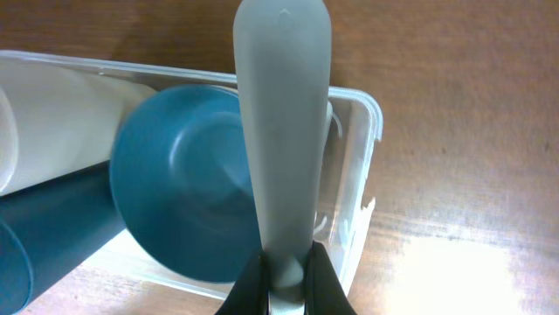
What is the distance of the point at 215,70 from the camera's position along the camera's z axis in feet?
0.97

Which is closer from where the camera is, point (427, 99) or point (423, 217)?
point (427, 99)

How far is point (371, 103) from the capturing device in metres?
0.18

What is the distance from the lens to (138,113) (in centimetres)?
22.6

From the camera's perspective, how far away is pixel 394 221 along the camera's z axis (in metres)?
0.30

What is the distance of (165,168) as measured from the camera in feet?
0.94

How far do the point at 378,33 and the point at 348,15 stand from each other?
0.03 metres

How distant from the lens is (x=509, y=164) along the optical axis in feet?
0.86

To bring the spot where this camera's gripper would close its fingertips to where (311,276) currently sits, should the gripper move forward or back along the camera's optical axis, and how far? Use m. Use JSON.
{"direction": "back", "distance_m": 0.022}

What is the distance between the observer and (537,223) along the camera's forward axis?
0.884 feet

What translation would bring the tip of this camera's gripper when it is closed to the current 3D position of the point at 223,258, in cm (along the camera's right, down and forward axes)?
(-5.0, 6.0, 16.9)

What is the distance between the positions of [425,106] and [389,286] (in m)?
0.20

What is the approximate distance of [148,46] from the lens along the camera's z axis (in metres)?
0.31

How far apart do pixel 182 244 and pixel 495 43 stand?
1.102 ft

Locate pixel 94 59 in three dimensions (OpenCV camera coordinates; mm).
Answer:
(-208, -110, 321)

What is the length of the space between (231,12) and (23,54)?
0.880 ft

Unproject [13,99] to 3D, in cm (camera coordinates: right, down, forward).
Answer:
(-14.4, -3.1, 15.4)

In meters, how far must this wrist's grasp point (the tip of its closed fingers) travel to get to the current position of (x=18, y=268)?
0.18

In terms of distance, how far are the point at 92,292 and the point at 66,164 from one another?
1.048ft

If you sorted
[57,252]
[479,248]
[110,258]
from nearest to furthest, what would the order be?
1. [57,252]
2. [479,248]
3. [110,258]

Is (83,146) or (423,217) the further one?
(423,217)

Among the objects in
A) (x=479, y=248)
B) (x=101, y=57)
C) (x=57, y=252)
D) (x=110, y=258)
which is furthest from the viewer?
(x=110, y=258)

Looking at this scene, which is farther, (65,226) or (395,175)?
(395,175)

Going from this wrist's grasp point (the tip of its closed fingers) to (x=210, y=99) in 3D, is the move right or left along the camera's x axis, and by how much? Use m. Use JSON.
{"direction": "left", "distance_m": 0.055}

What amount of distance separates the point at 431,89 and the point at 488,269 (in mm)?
196

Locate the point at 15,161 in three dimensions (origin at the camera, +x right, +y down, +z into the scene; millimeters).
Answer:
(-148, 3, 158)

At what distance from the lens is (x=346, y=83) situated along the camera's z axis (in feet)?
0.90
